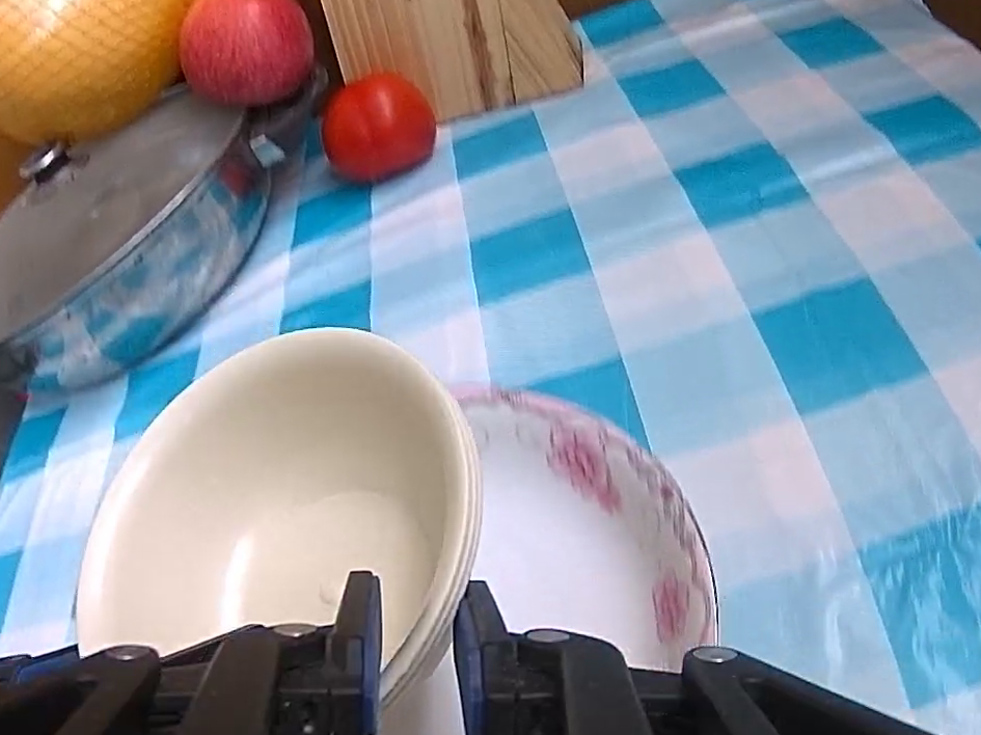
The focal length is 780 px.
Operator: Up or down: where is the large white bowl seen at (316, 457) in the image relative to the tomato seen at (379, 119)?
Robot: Down
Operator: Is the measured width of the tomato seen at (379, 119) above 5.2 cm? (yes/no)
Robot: Yes
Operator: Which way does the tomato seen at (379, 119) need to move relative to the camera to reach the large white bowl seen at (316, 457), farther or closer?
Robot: Closer
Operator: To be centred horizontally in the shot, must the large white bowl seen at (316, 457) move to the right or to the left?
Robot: Right
